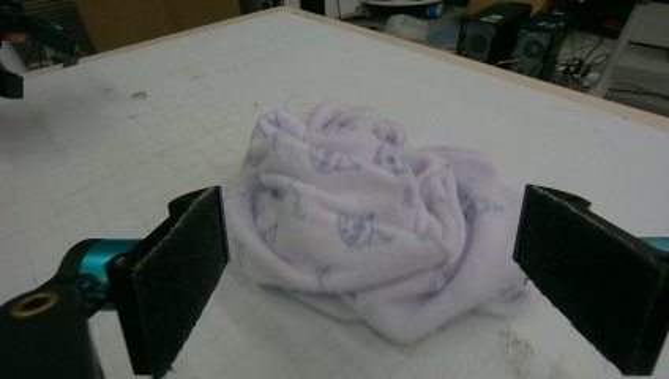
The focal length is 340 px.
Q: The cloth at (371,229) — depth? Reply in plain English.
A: Maybe 17cm.
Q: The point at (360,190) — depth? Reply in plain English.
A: Maybe 18cm.
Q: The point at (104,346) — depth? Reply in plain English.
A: Maybe 18cm.
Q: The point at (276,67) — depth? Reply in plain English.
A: Maybe 46cm.
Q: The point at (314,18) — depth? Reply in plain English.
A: Maybe 63cm.
